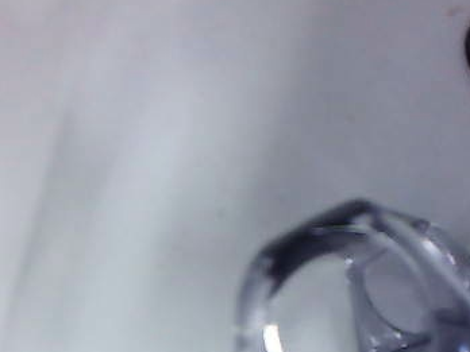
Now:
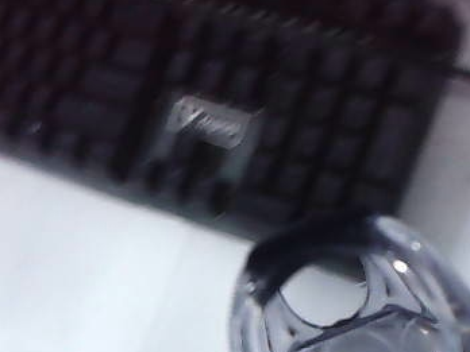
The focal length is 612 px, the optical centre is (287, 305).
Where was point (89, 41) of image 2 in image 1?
out of view
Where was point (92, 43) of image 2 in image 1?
out of view
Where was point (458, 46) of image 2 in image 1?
out of view
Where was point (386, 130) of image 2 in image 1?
out of view
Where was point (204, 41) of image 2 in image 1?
out of view
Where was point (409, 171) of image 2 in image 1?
out of view
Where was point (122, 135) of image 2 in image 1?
out of view
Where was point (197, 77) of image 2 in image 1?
out of view
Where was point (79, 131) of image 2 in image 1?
out of view
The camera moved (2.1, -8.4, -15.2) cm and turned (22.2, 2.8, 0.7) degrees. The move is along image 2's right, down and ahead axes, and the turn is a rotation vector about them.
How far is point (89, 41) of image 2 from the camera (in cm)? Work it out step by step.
Match in image 1: out of view, so can't triangulate
Depth by eye ≈ 33.9 cm
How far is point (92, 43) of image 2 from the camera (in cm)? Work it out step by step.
Match in image 1: out of view, so can't triangulate
Depth by eye ≈ 33.8 cm
